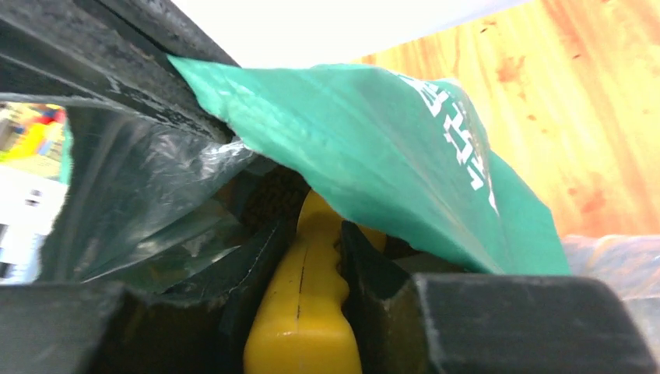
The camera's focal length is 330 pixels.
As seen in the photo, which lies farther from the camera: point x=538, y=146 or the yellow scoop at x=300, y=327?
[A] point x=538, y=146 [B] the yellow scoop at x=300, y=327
A
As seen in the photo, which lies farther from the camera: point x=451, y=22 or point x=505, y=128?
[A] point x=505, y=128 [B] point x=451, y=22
B
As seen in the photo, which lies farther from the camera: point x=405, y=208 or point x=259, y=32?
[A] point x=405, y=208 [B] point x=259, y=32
B
